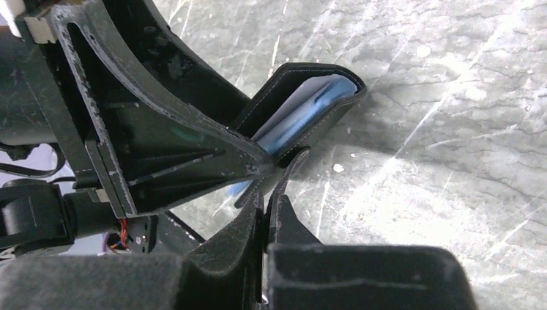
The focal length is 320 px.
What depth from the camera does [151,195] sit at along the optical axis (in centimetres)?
16.7

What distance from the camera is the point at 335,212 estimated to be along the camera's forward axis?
0.238 meters

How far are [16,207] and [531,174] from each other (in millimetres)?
459

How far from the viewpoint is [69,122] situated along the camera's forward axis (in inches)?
5.35

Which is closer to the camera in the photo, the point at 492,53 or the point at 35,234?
the point at 492,53

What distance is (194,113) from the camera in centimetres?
15.2

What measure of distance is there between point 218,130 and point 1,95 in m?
0.090

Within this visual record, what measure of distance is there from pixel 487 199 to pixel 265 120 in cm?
13.3

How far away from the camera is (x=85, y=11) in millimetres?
105

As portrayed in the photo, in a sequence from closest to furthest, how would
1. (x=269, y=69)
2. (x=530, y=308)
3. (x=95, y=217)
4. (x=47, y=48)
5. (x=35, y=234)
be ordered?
1. (x=47, y=48)
2. (x=530, y=308)
3. (x=269, y=69)
4. (x=35, y=234)
5. (x=95, y=217)

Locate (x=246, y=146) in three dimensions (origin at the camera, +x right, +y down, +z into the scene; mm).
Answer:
(-14, -4, 170)

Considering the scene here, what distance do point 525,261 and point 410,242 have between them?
6.0cm

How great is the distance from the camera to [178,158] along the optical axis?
16.4cm

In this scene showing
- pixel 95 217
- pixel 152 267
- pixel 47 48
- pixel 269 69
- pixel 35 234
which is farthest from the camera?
pixel 95 217

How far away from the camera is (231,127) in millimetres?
187

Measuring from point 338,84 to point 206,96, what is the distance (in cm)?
8.9

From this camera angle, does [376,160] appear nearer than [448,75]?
No

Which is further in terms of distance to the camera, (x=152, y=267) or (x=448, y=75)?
(x=448, y=75)

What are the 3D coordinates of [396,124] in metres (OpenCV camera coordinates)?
(0.080, -0.019, 0.203)

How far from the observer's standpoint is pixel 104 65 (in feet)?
0.411

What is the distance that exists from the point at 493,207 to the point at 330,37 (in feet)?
0.498

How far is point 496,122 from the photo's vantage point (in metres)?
0.167

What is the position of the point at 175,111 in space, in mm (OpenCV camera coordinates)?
(-42, -19, 139)
